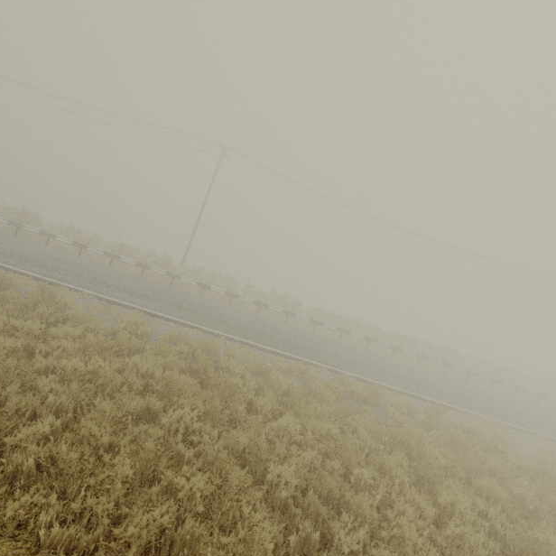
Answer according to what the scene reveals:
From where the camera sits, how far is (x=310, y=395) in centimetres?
834

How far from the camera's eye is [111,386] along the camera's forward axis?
548 centimetres

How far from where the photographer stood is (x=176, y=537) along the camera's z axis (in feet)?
10.7

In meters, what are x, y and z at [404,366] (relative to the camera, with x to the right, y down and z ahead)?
(7.96, 5.55, 18.16)

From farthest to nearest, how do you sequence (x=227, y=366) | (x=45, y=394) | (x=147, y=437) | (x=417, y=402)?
(x=417, y=402) → (x=227, y=366) → (x=45, y=394) → (x=147, y=437)

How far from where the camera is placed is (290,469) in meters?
4.69

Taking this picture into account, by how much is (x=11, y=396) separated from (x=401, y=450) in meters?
7.88

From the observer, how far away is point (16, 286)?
898cm

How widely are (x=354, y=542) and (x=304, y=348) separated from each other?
9835 millimetres

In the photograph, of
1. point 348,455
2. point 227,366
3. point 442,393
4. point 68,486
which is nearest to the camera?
point 68,486

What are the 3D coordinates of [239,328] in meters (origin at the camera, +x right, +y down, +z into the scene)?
(-1.76, 2.36, 13.27)

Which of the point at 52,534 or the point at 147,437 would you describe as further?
the point at 147,437

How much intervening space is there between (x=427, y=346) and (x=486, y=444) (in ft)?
57.2

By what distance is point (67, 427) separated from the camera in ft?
15.3

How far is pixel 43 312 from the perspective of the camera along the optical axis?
7.28 m

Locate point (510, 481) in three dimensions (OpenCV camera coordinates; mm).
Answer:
(5840, 5126, 7285)

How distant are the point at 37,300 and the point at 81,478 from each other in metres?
6.38

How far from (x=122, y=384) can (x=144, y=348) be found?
1.78 metres

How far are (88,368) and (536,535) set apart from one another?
887cm

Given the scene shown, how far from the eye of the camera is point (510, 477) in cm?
758

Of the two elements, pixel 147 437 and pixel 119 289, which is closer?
pixel 147 437

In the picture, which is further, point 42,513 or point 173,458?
point 173,458
